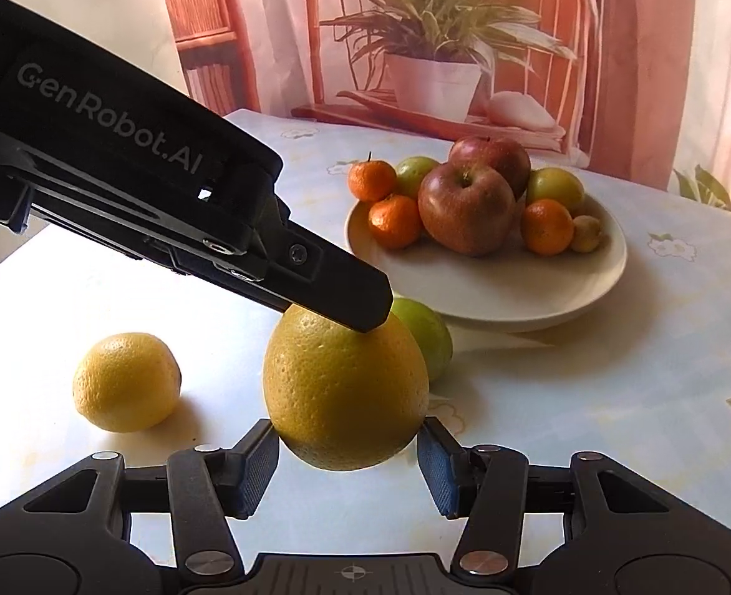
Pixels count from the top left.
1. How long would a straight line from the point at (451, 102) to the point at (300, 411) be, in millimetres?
About 561 millimetres.
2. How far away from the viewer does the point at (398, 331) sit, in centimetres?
Approximately 12.8 centimetres.
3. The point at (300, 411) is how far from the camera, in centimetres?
12.0 centimetres, roughly.
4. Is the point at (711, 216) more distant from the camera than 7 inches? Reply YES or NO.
YES.
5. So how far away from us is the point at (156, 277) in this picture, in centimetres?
The depth is 34.9 centimetres.
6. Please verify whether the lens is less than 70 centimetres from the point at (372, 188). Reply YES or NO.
YES.
